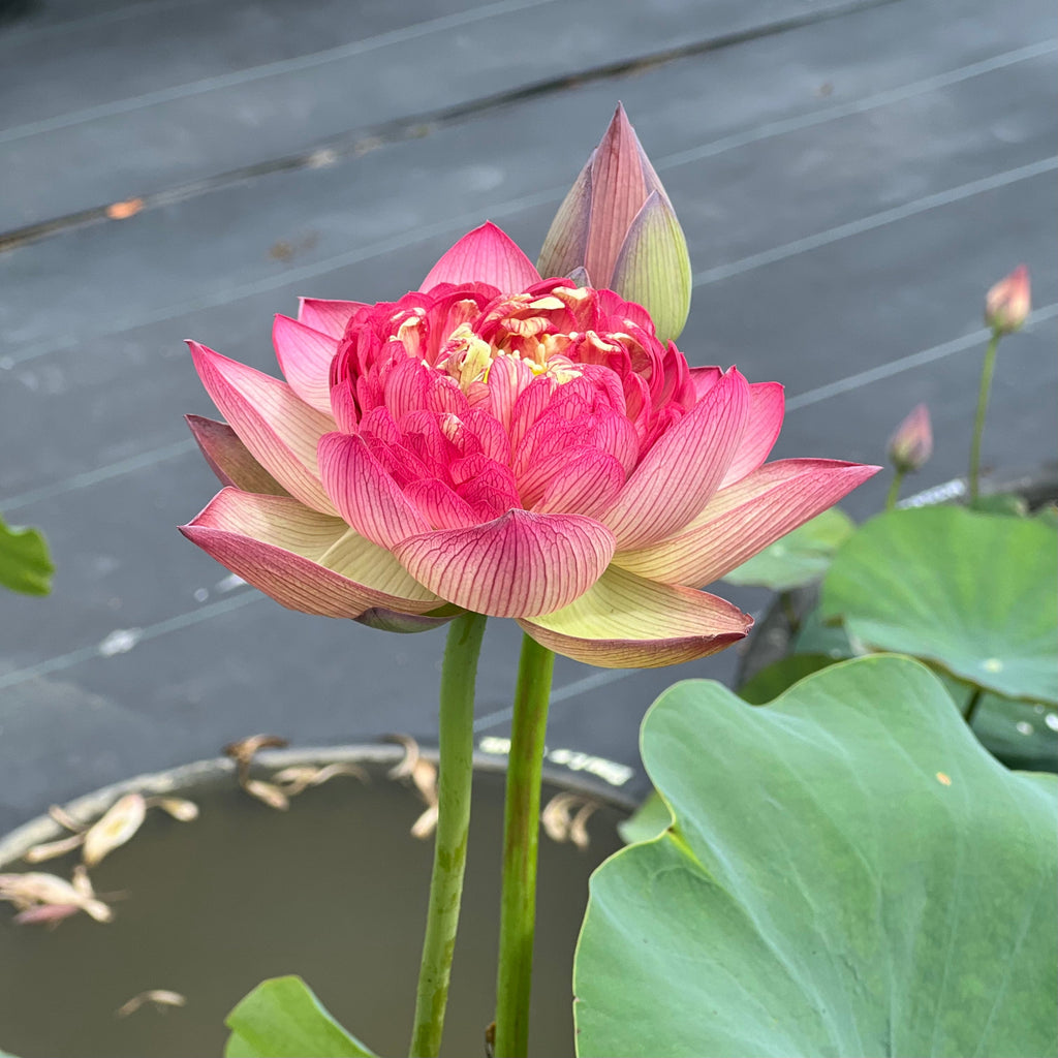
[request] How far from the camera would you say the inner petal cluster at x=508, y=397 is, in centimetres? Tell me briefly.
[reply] Looking through the camera, the inner petal cluster at x=508, y=397 is about 47.0 centimetres away.
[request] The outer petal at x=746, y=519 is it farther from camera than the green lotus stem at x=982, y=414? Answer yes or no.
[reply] No
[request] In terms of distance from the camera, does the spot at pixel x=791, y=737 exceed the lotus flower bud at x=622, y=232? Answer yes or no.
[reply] Yes
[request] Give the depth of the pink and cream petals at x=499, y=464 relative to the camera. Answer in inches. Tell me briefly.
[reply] The pink and cream petals at x=499, y=464 is at a depth of 18.3 inches.
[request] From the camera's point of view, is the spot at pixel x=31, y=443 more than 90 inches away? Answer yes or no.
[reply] No
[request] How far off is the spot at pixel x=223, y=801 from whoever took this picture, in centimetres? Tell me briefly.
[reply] From the viewpoint of this photo, the spot at pixel x=223, y=801 is 84.6 centimetres away.
